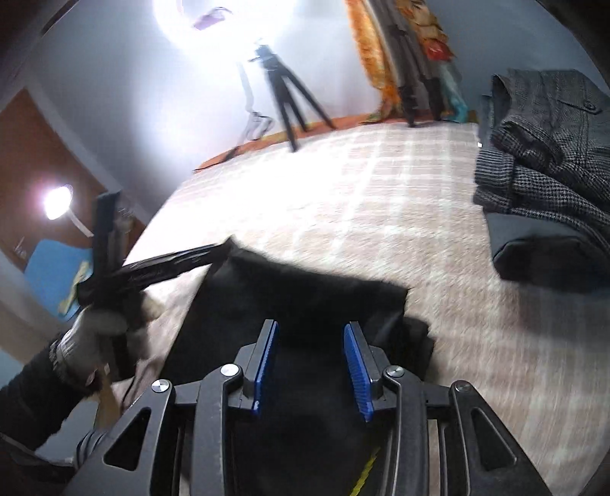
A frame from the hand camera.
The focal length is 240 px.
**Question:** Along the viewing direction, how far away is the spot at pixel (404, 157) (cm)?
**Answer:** 24.6 centimetres

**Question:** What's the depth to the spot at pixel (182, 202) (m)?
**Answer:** 0.522 metres

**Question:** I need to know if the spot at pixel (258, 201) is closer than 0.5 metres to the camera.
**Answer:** Yes

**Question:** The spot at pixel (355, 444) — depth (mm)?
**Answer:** 91 millimetres

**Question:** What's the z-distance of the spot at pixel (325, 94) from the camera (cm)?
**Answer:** 37.1 centimetres

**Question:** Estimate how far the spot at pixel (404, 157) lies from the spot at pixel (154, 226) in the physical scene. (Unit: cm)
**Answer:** 61.5 centimetres

